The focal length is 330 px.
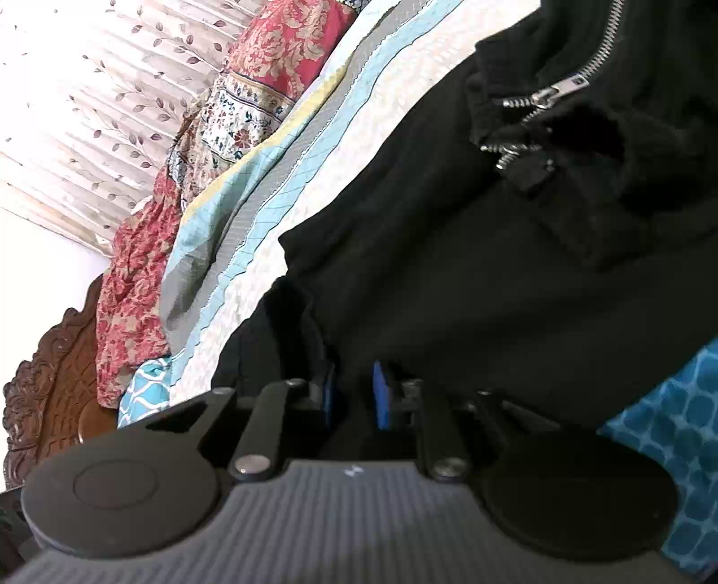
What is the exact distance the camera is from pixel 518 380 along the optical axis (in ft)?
0.378

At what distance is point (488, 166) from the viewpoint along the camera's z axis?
0.153 metres

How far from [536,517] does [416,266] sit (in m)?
0.150

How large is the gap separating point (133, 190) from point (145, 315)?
26.63 inches

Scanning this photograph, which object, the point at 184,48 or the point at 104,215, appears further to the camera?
the point at 104,215

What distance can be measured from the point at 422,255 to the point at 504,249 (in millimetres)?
49

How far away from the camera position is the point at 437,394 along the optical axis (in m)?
0.089

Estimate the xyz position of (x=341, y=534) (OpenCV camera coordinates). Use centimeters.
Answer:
(-0.1, 3.6, 4.0)

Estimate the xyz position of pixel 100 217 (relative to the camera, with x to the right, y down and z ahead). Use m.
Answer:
(-1.142, -0.330, 1.202)

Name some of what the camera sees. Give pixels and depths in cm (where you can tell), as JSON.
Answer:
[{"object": "zipper", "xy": [543, 96]}, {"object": "carved wooden headboard", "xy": [54, 382]}, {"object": "leaf-print curtain", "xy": [89, 112], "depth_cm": 89.6}, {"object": "pants", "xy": [493, 269], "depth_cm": 14.1}]

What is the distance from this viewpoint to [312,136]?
46.1 cm

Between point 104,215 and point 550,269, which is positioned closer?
point 550,269

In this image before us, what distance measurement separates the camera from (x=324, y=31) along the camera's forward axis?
484 mm

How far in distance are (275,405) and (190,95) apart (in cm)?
132.5

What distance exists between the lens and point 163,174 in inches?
35.59

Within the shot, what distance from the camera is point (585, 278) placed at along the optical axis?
103mm

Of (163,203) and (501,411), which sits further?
(163,203)

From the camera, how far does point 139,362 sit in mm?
837
